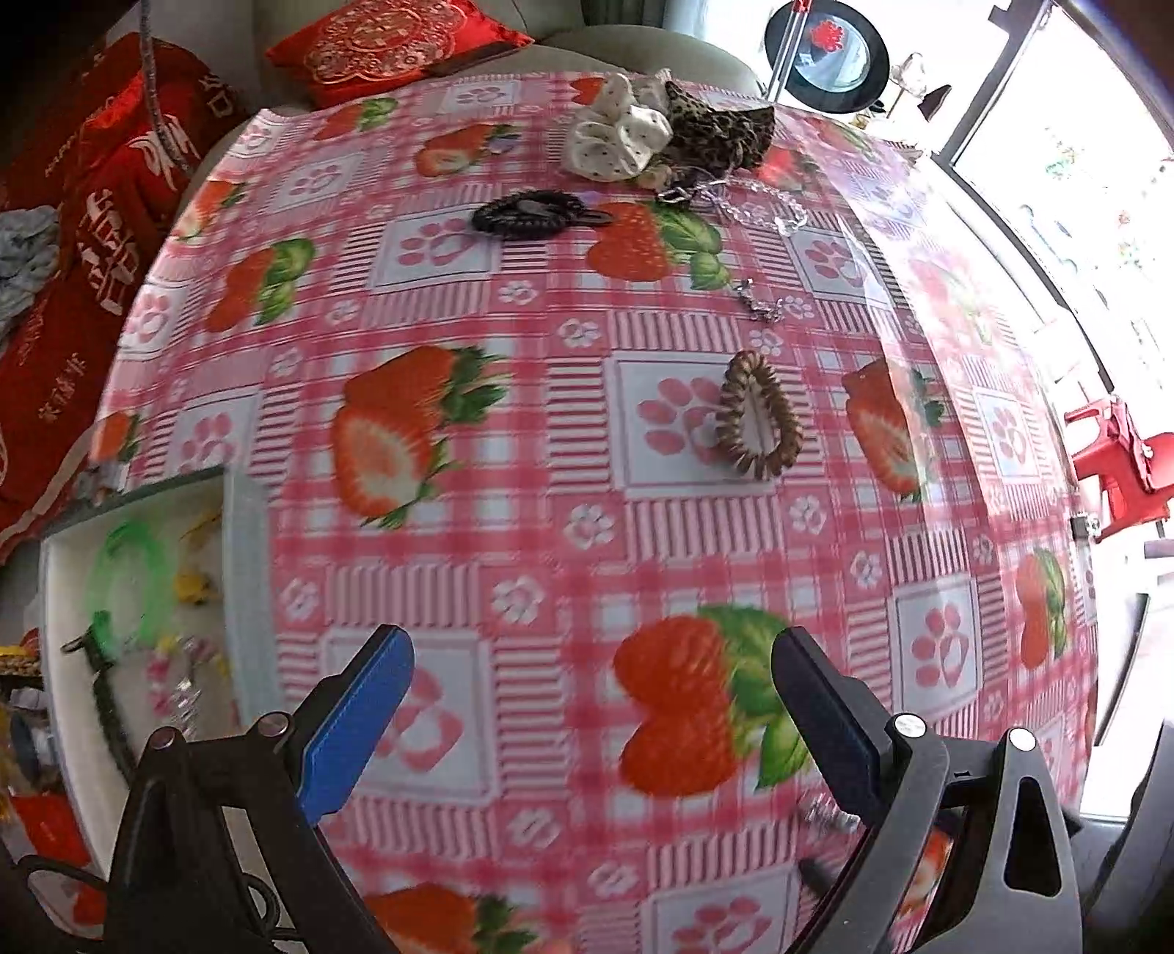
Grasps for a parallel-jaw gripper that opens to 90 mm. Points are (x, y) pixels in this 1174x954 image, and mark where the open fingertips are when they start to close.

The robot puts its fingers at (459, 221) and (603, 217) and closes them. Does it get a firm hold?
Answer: Yes

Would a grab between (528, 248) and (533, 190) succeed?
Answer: Yes

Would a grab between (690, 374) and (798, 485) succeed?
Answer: Yes

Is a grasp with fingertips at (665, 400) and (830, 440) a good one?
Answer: Yes

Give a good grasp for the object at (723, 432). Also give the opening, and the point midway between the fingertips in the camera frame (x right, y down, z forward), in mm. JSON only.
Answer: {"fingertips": [[690, 413], [805, 423]], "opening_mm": 59, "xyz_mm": [72, -38, 194]}

